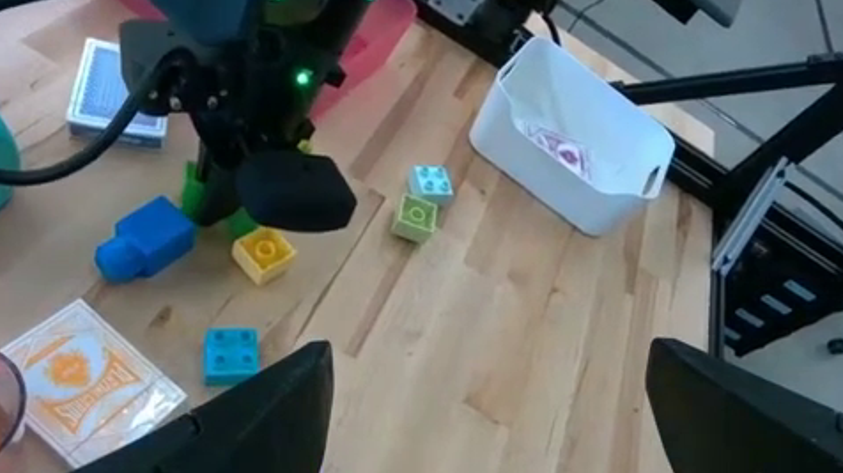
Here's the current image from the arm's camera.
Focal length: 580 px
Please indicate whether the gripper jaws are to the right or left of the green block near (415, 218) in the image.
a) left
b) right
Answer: b)
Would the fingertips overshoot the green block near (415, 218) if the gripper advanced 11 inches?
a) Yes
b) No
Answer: b)
